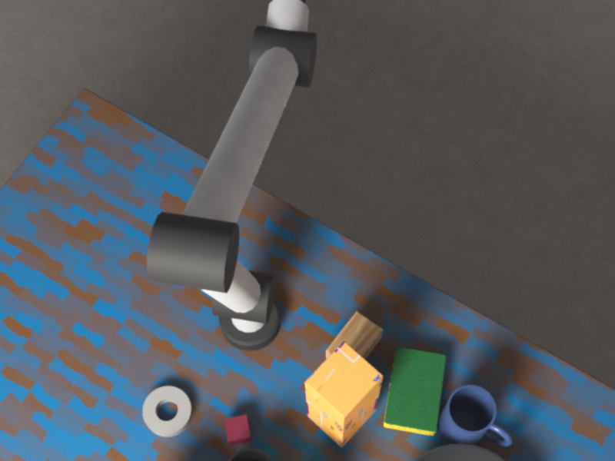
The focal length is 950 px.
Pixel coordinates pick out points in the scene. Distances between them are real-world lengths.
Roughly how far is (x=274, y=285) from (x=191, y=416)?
0.758 feet

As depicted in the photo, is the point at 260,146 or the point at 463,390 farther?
the point at 463,390

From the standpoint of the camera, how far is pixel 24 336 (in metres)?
1.423

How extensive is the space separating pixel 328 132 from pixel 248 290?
4.907ft

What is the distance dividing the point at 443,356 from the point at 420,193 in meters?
1.203

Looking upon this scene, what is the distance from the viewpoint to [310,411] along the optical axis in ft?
4.311

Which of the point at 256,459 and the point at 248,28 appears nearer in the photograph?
the point at 256,459

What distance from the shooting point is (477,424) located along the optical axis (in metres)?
1.354

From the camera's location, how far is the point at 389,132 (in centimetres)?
260.6

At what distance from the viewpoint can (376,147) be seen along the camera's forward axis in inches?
101.88

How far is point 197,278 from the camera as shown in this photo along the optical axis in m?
0.896

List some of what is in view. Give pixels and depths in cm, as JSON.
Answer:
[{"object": "box", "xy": [343, 393], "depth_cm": 117.4}]

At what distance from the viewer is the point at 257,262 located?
1462mm

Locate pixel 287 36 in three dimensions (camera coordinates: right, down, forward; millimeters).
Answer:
(-25, -239, 1173)

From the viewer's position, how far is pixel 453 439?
1.320m

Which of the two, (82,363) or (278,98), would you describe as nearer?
(278,98)

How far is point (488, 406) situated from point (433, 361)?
0.106 meters

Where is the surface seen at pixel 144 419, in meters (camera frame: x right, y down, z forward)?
(-0.232, 0.268, 1.351)
